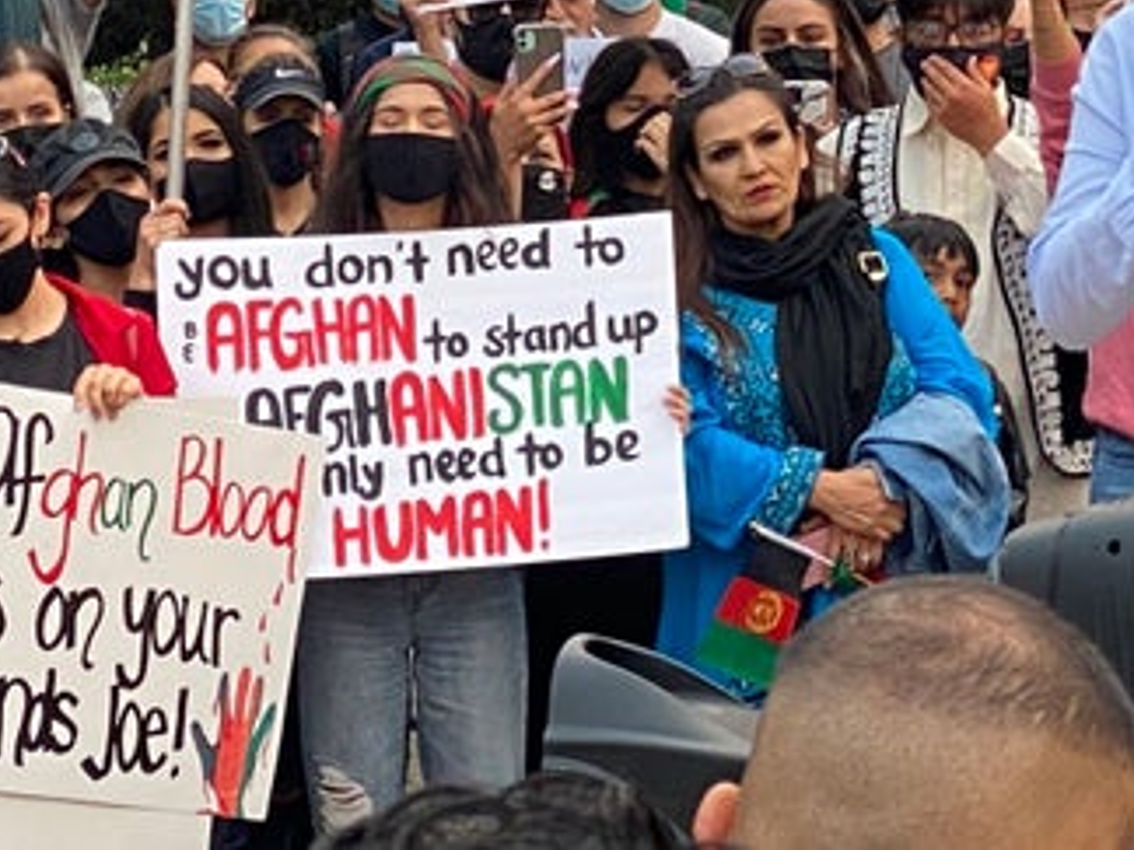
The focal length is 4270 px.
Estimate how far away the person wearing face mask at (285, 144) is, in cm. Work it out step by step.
Edge pixels: (252, 68), (305, 228)
True size: about 34.7 cm
Size in the image = sqrt((305 - 252)^2 + (228 - 68)^2) = 169 px
Depth = focal length * true size / size in the image = 4270 * 34.7 / 169 = 876.7 cm
